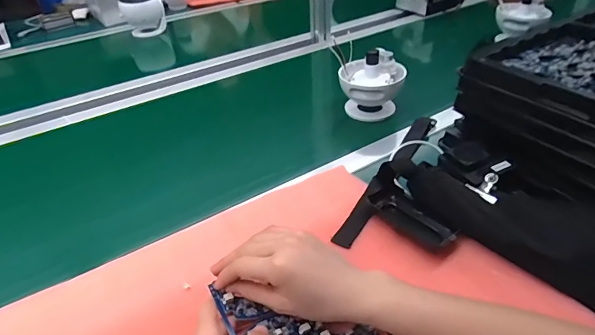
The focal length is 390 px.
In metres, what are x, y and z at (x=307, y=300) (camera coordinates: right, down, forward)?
(0.009, 0.113, 0.333)

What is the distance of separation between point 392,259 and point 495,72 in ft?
0.939

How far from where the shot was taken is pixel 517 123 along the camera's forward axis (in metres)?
0.515

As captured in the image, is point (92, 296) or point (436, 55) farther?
point (436, 55)

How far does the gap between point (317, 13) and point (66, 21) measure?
2.759 ft

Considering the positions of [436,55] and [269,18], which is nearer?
[436,55]

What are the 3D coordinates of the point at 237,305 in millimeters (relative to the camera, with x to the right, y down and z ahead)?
(-56, 128, 366)

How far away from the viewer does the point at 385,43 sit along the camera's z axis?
4.737 feet

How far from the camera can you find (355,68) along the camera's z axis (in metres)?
0.732

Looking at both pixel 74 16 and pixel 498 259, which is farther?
pixel 74 16

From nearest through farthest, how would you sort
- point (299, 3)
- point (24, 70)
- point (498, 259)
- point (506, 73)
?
1. point (498, 259)
2. point (506, 73)
3. point (24, 70)
4. point (299, 3)

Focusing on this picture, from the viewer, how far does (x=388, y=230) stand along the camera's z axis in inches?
18.77

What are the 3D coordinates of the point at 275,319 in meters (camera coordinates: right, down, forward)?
(-0.021, 0.141, 0.364)

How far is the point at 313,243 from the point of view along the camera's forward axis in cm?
35.5

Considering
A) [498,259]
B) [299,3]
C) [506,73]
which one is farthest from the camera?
[299,3]

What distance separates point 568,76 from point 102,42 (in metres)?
1.331

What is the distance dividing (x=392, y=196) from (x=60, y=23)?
4.128 ft

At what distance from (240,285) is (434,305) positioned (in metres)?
0.171

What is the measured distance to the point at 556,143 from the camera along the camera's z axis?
48.1 cm

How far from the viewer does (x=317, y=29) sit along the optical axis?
1.046 meters

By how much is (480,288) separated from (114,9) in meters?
1.227

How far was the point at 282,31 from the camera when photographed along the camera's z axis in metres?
1.570

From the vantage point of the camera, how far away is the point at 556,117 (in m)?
0.473
